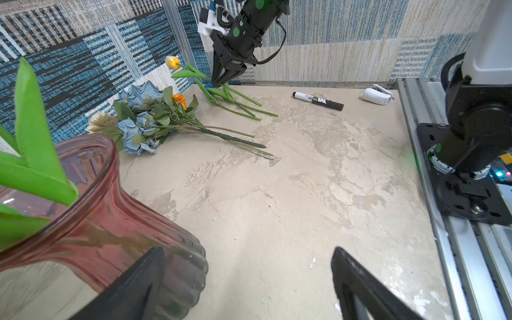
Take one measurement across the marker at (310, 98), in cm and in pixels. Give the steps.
True span ≈ 14.3 cm
Edges: (292, 94), (343, 107)
Span in the image = sqrt((343 - 292)^2 + (107 - 94)^2) = 53 px
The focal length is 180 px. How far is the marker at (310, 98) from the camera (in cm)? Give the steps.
Distance from the camera = focal length * true span / span in the image = 180 * 14.3 / 53 = 48.6 cm
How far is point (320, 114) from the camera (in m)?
0.47
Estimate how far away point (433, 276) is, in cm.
21.6
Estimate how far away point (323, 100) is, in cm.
47.9
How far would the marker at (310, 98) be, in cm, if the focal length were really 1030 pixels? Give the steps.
Distance from the camera = focal length * true span / span in the image = 1030 * 14.3 / 53 = 277.9 cm
